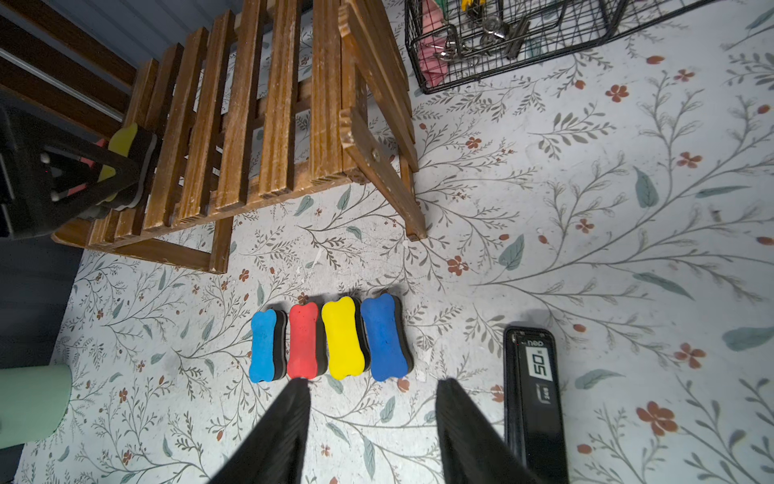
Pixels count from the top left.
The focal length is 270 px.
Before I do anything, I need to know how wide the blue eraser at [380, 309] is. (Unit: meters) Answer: 0.035 metres
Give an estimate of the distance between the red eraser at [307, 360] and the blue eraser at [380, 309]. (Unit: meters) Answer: 0.092 metres
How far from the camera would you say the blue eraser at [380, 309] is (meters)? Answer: 0.263 metres
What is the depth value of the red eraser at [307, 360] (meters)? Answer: 0.278 metres
